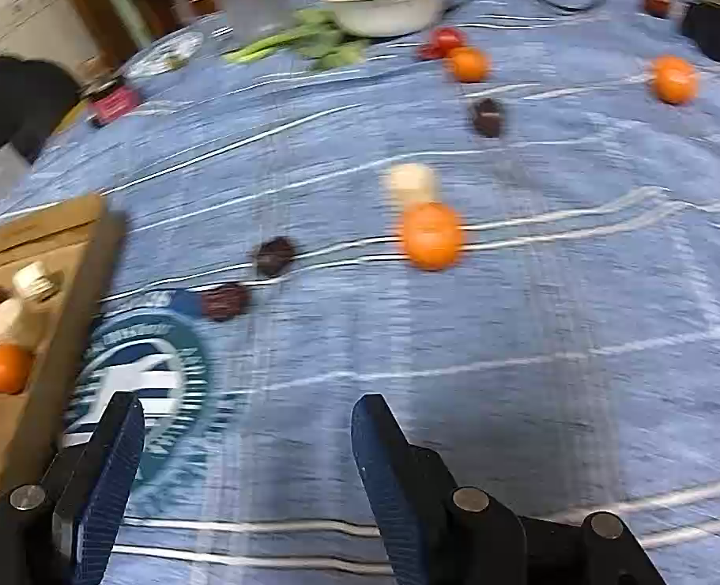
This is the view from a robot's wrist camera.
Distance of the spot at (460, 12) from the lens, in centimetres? 45.7 centimetres
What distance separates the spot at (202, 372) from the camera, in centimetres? 23.7 centimetres
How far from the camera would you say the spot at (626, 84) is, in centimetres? 31.3 centimetres
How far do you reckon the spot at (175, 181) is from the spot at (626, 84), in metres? 0.375 metres
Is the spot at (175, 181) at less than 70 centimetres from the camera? yep
